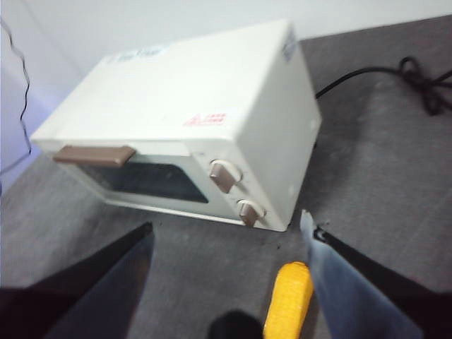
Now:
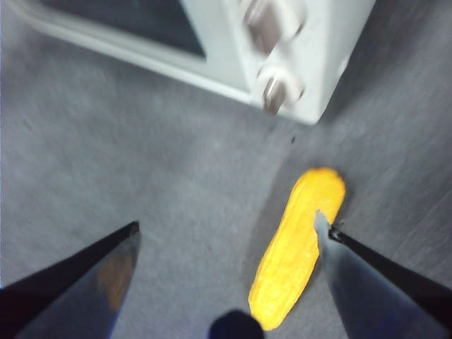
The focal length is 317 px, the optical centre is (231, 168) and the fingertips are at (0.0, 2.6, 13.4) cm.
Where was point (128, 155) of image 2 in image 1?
[167, 279]
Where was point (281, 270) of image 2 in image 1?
out of view
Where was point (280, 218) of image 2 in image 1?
[269, 301]
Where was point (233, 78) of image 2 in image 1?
[227, 211]
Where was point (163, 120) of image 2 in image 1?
[190, 249]
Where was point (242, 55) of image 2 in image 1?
[224, 195]
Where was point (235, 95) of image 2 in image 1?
[233, 222]
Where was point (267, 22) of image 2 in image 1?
[223, 175]
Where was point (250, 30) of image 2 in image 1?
[214, 180]
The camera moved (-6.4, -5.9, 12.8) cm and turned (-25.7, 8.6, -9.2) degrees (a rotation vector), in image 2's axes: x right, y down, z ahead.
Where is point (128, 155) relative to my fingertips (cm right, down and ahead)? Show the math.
Match in image 1: (167, 279)
Lens distortion: small
Corrected for the turn = (167, 279) rotated by (25.7, -8.6, 9.2) degrees = (113, 119)
Disparity in y = 119 - 155 = -36 px
Pixels from centre = 119 - 168 = -49 px
Depth = (focal length × move down - pixels from centre × move ahead) / disparity = (317 × (-5.9) - (-49) × 12.8) / (-36) = (-1870.3 - (-627.2)) / (-36) = -1243.1 / (-36) = 34.5 cm
Right of the camera = (x - centre x) × depth / focal length = (128 - 231) × 34.5 / 317 = -11.2 cm
Down from the camera = (y - centre y) × depth / focal length = (155 - 168) × 34.5 / 317 = -1.4 cm
Offset = (right, down, depth) - fingertips = (-11.2, -1.4, 34.5) - (0.0, 2.6, 13.4) = (-11.2, -4.0, 21.1) cm
Between the fingers? no
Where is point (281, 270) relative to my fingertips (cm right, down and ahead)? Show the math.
Match in image 1: out of view, so can't triangulate
Depth ≈ 24.0 cm
Right of the camera = (x - centre x) × depth / focal length = (281 - 231) × 24.0 / 317 = 3.8 cm
Down from the camera = (y - centre y) × depth / focal length = (270 - 168) × 24.0 / 317 = 7.7 cm
Offset = (right, down, depth) - fingertips = (3.8, 7.7, 24.0) - (0.0, 2.6, 13.4) = (3.8, 5.1, 10.6) cm
Between the fingers? no
